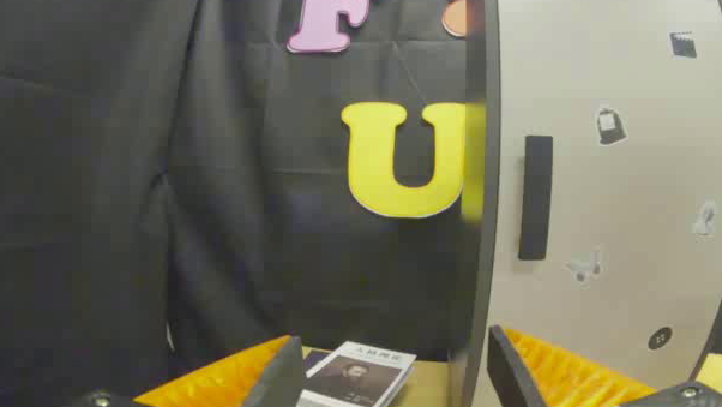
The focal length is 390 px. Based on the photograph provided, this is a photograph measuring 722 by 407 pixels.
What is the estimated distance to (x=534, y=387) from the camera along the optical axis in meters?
0.10

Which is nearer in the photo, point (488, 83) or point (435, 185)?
point (488, 83)

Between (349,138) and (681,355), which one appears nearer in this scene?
(681,355)

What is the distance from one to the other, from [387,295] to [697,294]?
0.79 m

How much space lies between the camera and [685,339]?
405 millimetres

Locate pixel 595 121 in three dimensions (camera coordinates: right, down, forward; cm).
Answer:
(28.6, -10.5, 39.5)

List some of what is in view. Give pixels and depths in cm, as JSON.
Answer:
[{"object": "dark vertical handle", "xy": [535, 197], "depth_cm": 38.6}]

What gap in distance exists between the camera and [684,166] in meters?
0.38

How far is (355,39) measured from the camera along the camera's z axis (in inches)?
41.33

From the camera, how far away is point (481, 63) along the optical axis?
1.461 feet

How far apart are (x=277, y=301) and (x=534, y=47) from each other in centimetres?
100.1

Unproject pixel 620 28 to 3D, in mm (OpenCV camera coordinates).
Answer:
(346, -255, 374)

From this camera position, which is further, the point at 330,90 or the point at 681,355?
the point at 330,90

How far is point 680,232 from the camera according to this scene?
391 mm

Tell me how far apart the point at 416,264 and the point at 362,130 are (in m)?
0.45

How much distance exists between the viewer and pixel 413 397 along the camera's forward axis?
0.81m

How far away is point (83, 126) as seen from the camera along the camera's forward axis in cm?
78.0

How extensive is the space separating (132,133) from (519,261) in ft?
3.35
